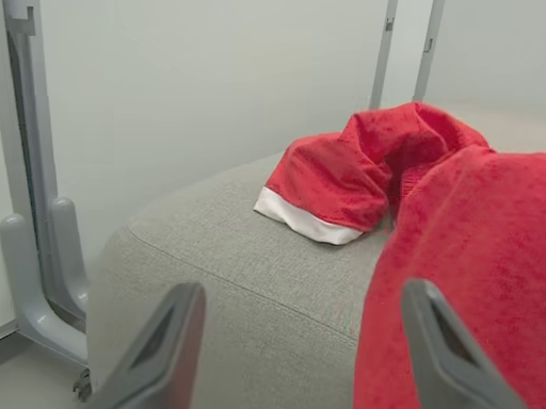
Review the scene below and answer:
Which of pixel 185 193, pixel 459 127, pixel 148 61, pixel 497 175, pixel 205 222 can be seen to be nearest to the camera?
pixel 497 175

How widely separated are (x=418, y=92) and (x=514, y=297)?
142.5 cm

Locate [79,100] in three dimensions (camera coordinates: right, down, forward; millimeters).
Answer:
(-273, -146, 783)

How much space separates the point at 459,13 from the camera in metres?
1.405

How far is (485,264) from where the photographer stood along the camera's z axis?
21.1cm

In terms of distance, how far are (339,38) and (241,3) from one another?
38.5cm

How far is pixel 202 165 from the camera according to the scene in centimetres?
103.5

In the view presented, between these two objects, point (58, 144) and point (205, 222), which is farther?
point (58, 144)

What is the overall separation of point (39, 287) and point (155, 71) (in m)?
0.382

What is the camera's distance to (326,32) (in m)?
1.249

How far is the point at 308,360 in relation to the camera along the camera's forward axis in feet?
1.264

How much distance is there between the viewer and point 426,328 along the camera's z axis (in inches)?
3.23

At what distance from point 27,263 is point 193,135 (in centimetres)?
37.1

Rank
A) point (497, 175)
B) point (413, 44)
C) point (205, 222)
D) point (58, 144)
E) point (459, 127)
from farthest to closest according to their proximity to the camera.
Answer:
point (413, 44)
point (58, 144)
point (205, 222)
point (459, 127)
point (497, 175)

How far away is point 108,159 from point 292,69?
506mm

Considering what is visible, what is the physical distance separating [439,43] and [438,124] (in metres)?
1.138

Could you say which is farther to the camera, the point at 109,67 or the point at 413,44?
the point at 413,44

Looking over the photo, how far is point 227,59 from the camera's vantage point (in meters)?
1.004

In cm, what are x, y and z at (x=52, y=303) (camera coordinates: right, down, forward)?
(-34.6, 15.7, 83.9)

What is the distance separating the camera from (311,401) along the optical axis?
38.1 cm

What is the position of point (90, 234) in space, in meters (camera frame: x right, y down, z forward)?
(-0.293, 0.051, 0.866)

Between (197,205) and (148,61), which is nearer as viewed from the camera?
(197,205)

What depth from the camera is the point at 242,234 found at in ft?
1.586
